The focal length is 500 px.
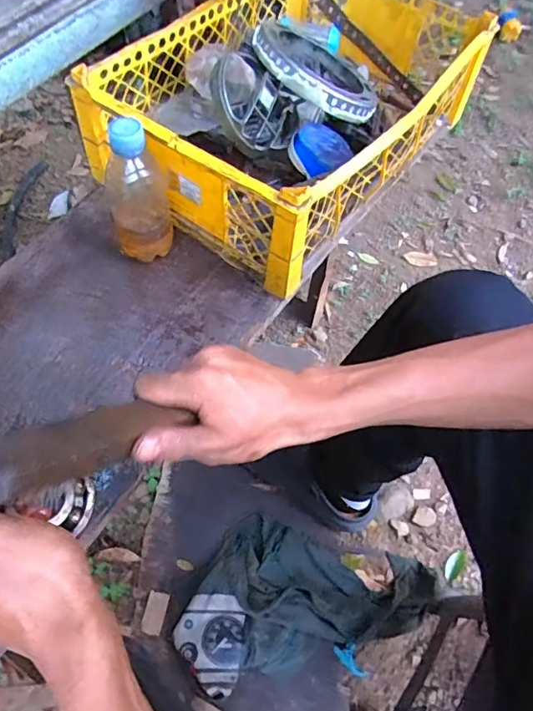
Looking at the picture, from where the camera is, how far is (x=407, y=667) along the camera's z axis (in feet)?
2.416

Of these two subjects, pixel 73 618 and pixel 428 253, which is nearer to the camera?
pixel 73 618

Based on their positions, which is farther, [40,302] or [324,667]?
[324,667]

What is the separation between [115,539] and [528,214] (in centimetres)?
109.6

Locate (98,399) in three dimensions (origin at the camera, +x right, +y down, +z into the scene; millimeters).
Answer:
(-164, 43, 480)

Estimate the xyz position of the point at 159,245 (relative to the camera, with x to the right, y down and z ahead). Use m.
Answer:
(-0.122, -0.126, 0.564)

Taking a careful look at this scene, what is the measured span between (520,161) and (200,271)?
3.333 ft

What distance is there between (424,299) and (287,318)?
52.7cm

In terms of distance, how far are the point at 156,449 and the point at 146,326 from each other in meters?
0.257

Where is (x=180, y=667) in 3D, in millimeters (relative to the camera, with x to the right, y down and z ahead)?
(-126, 453, 723)

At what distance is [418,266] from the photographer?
3.626 ft

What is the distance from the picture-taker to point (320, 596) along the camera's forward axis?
76.1 centimetres

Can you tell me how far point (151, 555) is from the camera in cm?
77.7

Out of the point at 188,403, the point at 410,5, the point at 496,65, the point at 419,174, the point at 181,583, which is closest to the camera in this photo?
the point at 188,403

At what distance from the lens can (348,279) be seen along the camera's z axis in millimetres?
1071

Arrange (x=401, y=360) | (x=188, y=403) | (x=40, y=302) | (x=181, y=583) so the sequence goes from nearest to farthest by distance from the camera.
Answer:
(x=188, y=403)
(x=401, y=360)
(x=40, y=302)
(x=181, y=583)

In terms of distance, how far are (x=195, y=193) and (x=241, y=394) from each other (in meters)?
0.296

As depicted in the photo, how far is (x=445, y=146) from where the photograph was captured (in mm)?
1237

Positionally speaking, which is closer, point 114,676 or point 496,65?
point 114,676

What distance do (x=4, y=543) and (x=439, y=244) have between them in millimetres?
1087

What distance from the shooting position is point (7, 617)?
0.237 m

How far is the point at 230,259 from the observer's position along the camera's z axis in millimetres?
575

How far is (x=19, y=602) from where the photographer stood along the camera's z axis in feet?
0.780
